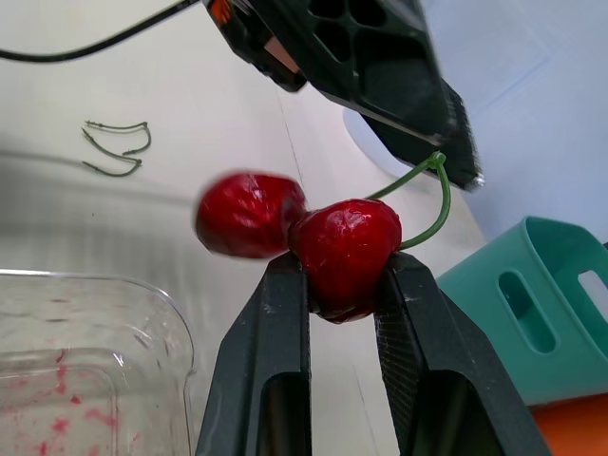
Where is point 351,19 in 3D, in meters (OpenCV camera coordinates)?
(0.009, -0.040, 0.072)

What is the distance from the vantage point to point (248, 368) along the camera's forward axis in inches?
2.38

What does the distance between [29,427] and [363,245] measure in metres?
0.21

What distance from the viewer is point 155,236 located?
0.28 m

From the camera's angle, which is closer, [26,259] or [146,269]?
[26,259]

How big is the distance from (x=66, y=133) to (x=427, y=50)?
0.30 metres

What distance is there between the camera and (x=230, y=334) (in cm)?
6.6

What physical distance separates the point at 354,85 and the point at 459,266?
36.7 cm

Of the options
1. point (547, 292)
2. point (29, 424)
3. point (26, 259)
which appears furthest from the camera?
point (547, 292)

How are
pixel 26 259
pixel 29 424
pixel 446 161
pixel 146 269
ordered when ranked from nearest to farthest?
pixel 446 161 < pixel 29 424 < pixel 26 259 < pixel 146 269

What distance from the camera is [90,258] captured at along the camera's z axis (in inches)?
9.77

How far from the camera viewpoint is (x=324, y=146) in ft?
1.61

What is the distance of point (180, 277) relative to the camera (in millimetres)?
277

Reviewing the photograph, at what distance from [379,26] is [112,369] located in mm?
230

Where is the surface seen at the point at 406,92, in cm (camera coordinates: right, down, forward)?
(1.9, -2.6, 7.1)

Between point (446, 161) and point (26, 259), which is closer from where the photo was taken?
point (446, 161)

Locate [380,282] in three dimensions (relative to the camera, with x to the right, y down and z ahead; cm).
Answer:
(1.6, 1.2, 8.2)

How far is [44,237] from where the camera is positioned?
0.24m

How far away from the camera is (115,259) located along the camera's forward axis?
25.8 cm

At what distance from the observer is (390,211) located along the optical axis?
0.280 feet

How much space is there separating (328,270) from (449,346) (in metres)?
0.03

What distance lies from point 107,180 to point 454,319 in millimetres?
289

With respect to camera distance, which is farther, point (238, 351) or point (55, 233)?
point (55, 233)
